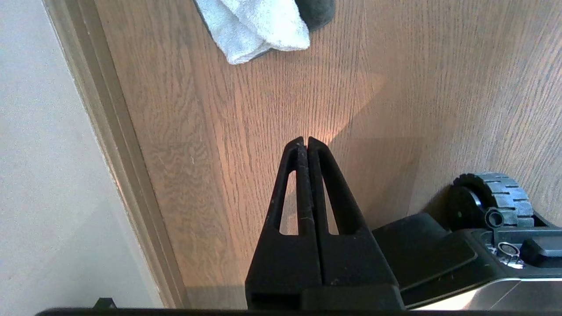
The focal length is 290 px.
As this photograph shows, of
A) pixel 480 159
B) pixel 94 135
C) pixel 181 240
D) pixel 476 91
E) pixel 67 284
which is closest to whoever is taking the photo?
pixel 67 284

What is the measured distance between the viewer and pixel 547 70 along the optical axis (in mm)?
437

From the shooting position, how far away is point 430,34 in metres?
0.413

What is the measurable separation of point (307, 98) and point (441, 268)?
304 mm

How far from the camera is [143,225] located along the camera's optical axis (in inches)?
20.50

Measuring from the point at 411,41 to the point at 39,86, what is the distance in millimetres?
483

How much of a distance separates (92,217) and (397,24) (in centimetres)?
51.8

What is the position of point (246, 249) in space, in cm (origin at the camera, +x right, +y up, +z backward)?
(-7.8, -18.8, -63.4)

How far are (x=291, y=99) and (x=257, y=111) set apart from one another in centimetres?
6.0

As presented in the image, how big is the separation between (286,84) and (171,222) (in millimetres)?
371

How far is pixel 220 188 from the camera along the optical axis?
55.2cm

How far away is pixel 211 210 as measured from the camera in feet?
1.906

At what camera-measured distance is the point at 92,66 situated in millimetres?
385

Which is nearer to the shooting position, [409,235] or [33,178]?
[33,178]

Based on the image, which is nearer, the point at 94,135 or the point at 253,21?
the point at 253,21

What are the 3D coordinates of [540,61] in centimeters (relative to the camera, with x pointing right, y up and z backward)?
(39.4, 15.7, -43.1)

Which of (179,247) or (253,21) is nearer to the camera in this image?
(253,21)

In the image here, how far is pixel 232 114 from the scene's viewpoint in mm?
477

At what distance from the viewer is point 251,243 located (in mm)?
624

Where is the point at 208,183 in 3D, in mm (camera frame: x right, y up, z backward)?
(-139, -37, -547)

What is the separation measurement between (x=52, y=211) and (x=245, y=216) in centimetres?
32.4

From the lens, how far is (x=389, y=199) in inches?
22.22

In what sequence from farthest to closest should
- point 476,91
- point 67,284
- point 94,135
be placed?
point 476,91 > point 94,135 > point 67,284
